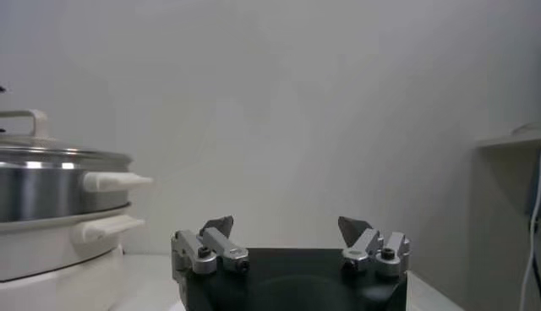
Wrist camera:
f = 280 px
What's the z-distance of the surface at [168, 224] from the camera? Roughly 67.3 centimetres
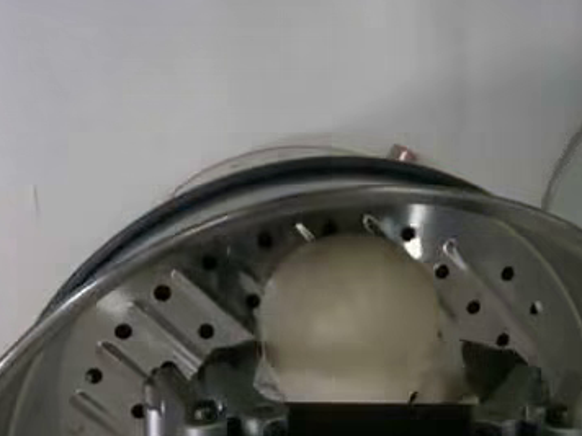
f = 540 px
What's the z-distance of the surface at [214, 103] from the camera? Roughly 36.5 centimetres
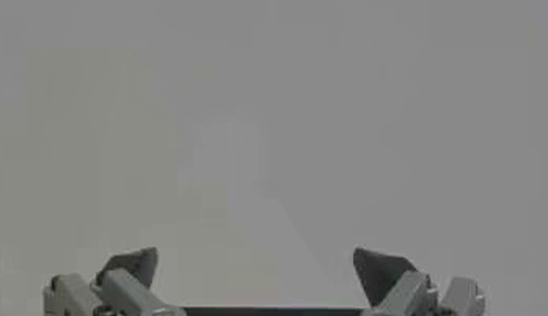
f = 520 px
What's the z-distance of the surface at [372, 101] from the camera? Roughly 40.9 centimetres
